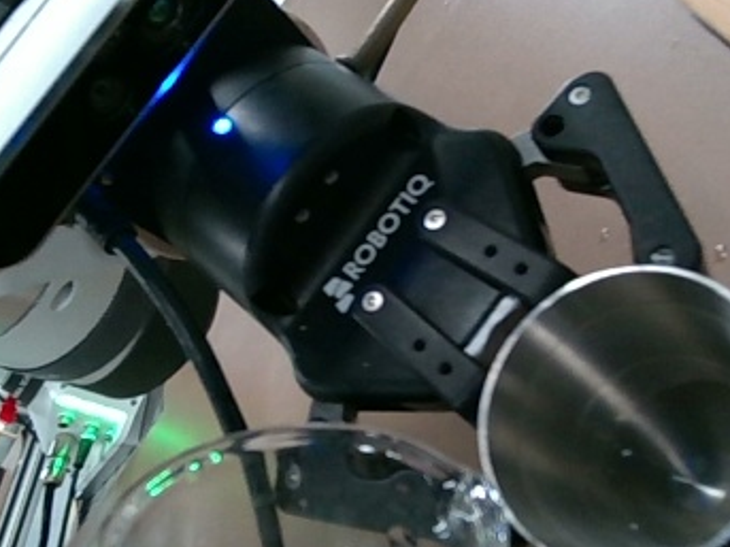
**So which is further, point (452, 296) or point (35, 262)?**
Looks like point (35, 262).

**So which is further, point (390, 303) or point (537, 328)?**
Looks like point (390, 303).

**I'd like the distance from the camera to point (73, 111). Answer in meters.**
Around 0.17 metres.

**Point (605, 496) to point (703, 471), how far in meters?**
Approximately 0.02 metres.

